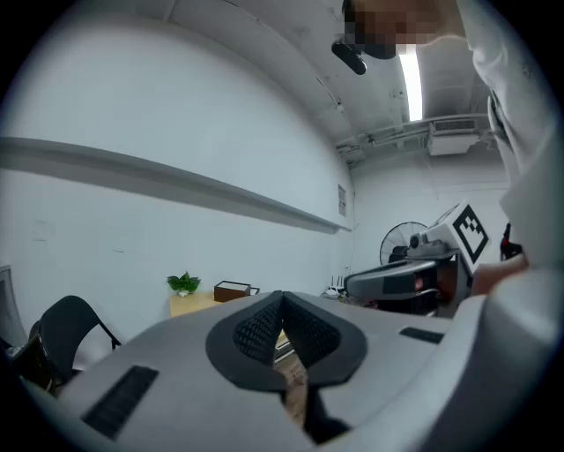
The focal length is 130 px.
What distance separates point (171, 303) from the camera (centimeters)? ~56.9 centimeters.
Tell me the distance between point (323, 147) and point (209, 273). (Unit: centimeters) ~237.9 centimeters.
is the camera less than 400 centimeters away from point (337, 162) Yes.
